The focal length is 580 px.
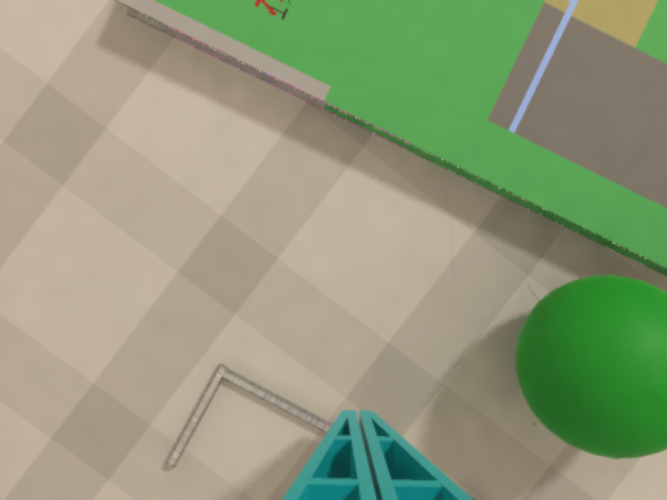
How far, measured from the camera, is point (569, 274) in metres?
0.160

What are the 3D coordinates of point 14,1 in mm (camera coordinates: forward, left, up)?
(153, 84, 65)

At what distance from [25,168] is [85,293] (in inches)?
1.45

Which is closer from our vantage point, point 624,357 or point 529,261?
point 624,357

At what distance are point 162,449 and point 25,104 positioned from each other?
0.327 feet

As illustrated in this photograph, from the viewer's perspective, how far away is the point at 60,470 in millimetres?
159

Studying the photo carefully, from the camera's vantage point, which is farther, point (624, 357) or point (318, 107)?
point (318, 107)

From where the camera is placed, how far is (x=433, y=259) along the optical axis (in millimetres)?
159

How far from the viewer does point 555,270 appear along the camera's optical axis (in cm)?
16.0

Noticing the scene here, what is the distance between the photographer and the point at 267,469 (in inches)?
6.32

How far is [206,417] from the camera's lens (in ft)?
0.523

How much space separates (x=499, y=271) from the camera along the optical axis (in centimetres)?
16.0

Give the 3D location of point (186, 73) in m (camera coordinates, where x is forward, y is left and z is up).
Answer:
(0.155, 0.039, 0.047)

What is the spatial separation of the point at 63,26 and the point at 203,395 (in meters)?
0.105

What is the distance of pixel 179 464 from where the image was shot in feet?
0.524
